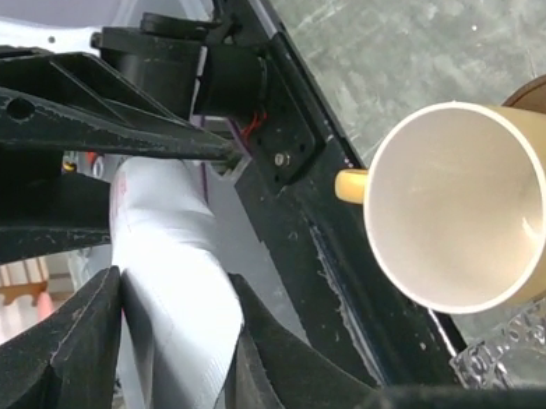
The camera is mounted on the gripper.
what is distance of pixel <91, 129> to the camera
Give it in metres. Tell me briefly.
Pixel <91, 129> lies at roughly 0.207 m from the camera.
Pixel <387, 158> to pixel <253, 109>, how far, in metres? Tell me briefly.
Taking depth into account, pixel <387, 158> and pixel <253, 109> are 0.272 m apart.
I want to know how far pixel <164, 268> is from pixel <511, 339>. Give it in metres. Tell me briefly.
From pixel <164, 268> to pixel <511, 339> it is 0.162 m.
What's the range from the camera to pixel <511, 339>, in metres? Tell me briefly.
The camera is separated from pixel <511, 339> by 0.245 m.
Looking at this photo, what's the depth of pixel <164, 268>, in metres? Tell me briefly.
The distance from the camera to pixel <164, 268> is 0.139 m.
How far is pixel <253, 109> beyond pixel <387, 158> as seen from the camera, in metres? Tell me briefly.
The front-to-back separation from pixel <387, 158> back to pixel <253, 109> is 0.257 m.
